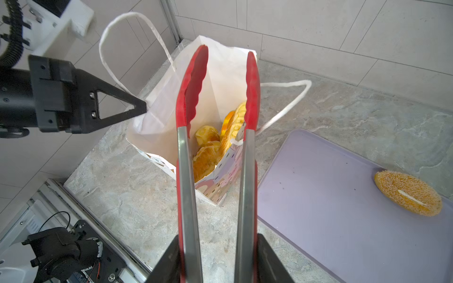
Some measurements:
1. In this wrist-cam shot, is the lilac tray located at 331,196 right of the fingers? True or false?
True
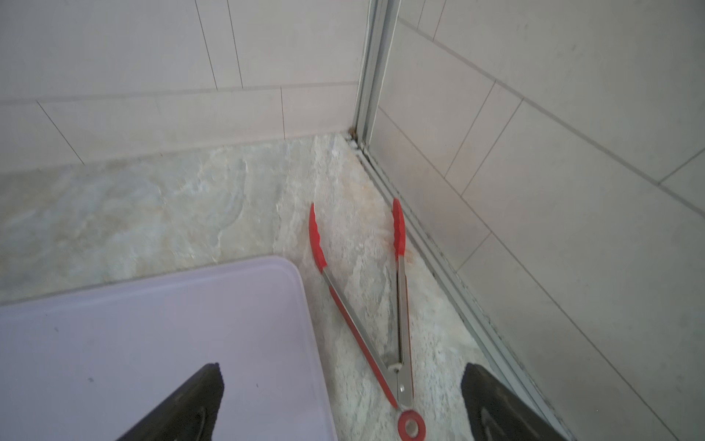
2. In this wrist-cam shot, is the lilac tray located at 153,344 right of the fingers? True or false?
False
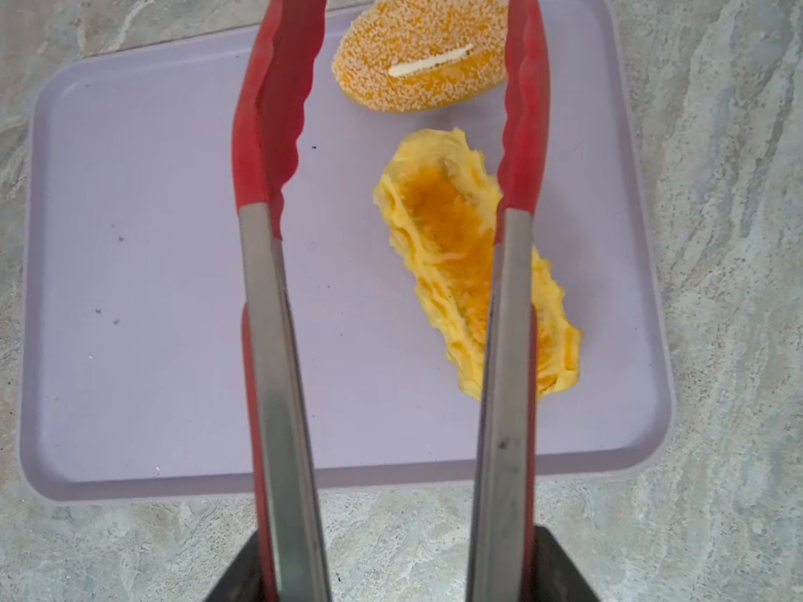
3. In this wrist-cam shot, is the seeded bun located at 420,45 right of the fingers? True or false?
True
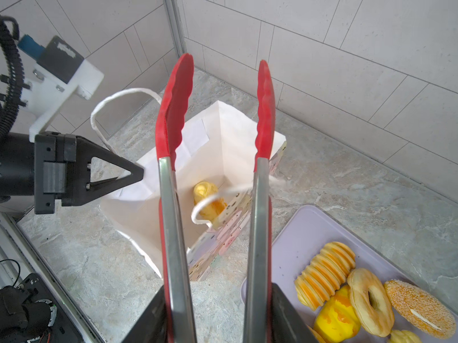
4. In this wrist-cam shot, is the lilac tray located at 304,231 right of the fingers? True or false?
True
